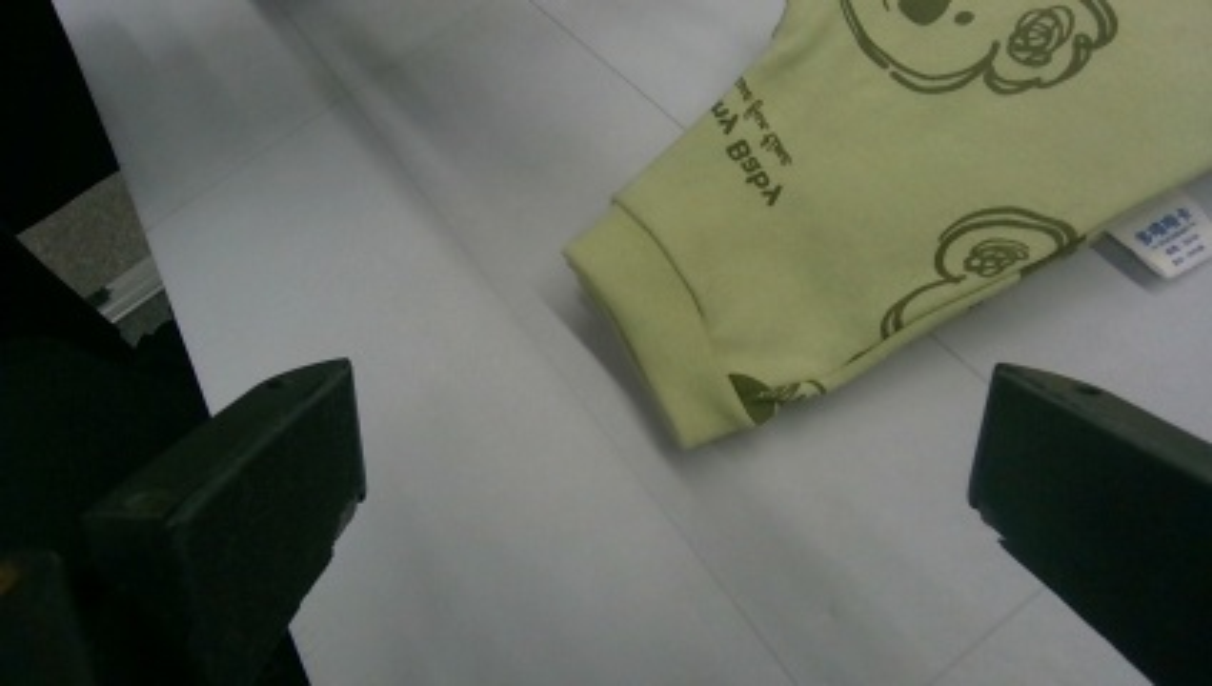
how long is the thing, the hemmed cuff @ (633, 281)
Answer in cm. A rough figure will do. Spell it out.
Seven centimetres
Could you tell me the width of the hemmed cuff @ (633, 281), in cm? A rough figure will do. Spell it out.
Two centimetres
